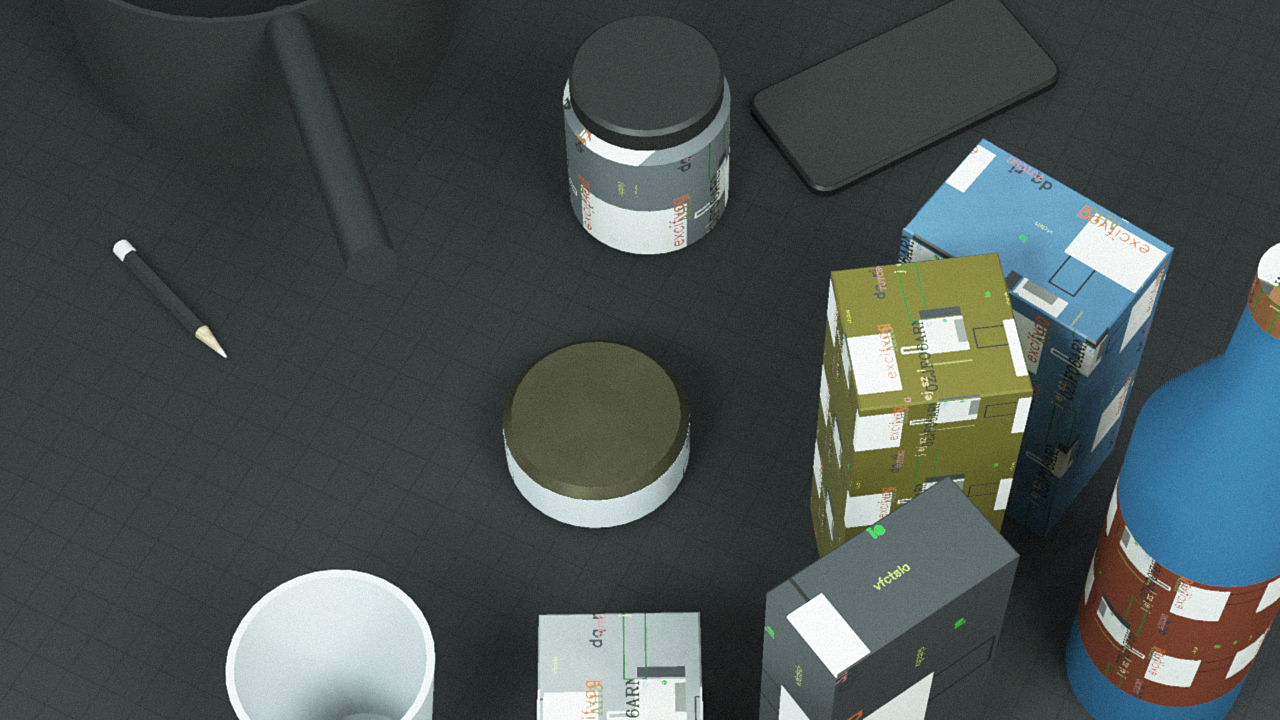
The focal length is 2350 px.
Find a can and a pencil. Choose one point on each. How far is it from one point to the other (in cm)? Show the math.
Can: pixel (597, 433), depth ≈ 105.9 cm
Pencil: pixel (166, 294), depth ≈ 113.6 cm
Gap across the image ≈ 22.0 cm
Depth gap = 113.6 − 105.9 = 7.7 cm
Distance = √(gap across the image² + depth gap²) = √(22.0² + 7.7²) = 23.3 cm
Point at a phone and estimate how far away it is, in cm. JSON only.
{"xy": [902, 93], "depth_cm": 119.4}
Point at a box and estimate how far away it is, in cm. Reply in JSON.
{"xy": [917, 391], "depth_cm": 88.4}
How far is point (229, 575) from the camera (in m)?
1.063
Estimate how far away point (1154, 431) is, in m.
0.864
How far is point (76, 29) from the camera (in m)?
1.167
